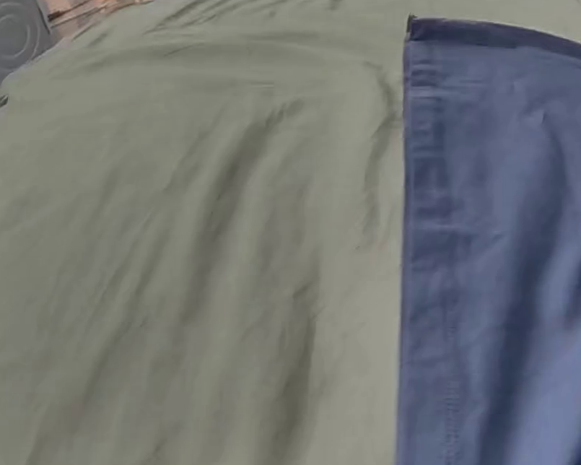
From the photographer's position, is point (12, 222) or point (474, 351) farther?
point (12, 222)

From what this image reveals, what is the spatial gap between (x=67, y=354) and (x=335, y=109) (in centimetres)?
22.6

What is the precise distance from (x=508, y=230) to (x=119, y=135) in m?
0.30

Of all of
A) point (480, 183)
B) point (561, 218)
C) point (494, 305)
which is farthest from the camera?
point (480, 183)

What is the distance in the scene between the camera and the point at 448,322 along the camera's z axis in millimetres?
151

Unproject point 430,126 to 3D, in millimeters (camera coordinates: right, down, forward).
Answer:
(87, -72, 255)

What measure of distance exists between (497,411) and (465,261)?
0.07 meters

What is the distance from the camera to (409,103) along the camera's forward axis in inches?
11.02

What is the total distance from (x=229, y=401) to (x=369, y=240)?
9.6cm

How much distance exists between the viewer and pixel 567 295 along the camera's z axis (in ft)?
0.49

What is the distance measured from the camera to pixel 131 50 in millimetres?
536

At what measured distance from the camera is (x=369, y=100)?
11.42 inches

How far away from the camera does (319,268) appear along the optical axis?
184 mm

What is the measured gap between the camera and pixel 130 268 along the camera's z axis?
0.21 meters

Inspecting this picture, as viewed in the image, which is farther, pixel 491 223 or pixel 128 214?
pixel 128 214

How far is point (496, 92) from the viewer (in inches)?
11.25

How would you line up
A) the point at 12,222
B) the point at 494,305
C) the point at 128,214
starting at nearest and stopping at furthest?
1. the point at 494,305
2. the point at 128,214
3. the point at 12,222

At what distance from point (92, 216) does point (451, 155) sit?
0.22 meters

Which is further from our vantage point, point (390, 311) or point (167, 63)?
point (167, 63)

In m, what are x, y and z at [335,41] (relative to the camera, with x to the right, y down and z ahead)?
(0.039, -0.198, 0.399)

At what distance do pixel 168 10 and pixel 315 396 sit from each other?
809mm

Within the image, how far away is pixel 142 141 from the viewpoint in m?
0.31

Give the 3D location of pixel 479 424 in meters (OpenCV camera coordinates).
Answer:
(0.065, 0.065, 0.120)
